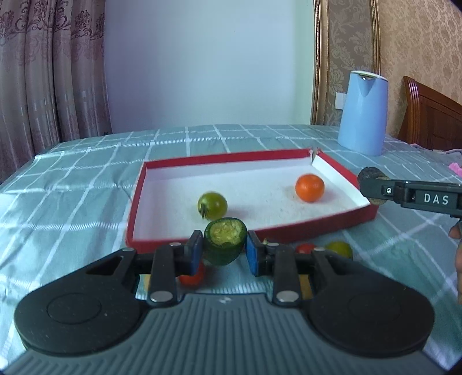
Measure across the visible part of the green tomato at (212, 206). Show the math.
Actual size ≈ 3.5 cm
Endpoints: (197, 206), (227, 206)
Size in the image = 227 − 197 = 30 px
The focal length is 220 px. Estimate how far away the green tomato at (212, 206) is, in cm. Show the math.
Depth = focal length × actual size ÷ size in the image = 220 × 3.5 ÷ 30 = 25.7 cm
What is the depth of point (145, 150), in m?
0.479
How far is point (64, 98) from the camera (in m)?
0.756
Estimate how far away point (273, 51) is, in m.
0.979
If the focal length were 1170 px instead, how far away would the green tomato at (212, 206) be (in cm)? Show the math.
Depth = focal length × actual size ÷ size in the image = 1170 × 3.5 ÷ 30 = 136.5 cm
